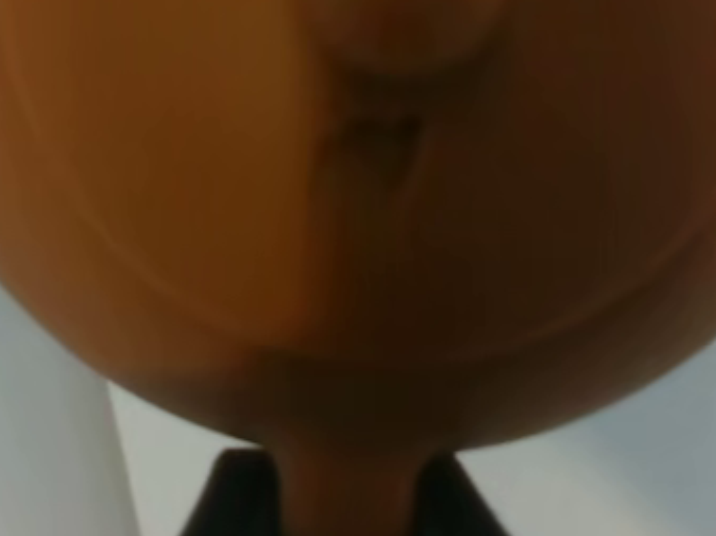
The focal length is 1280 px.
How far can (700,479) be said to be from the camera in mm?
232

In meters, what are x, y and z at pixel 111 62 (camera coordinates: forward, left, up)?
(0.092, 0.018, 0.015)

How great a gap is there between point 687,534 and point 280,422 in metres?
0.155

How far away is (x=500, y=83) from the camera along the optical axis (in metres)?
0.092

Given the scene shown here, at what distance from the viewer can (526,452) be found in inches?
10.08

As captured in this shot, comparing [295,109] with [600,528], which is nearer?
[295,109]

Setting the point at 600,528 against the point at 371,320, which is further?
the point at 600,528

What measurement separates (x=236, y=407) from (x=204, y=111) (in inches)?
0.96

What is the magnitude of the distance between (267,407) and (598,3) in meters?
0.040

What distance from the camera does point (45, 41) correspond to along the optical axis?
0.092 metres

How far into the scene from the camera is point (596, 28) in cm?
9.3

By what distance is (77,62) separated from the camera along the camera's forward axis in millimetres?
92

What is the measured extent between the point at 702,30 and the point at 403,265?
28 mm

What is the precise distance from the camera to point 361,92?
0.299 ft

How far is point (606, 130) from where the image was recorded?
0.313ft

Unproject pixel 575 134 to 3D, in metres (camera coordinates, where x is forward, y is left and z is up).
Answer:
(0.095, -0.016, 0.010)

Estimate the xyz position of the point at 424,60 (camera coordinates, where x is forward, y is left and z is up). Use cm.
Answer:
(9.1, -0.5, 1.5)

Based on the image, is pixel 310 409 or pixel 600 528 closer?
pixel 310 409

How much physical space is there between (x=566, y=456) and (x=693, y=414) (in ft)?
0.099

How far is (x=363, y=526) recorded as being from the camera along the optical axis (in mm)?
102
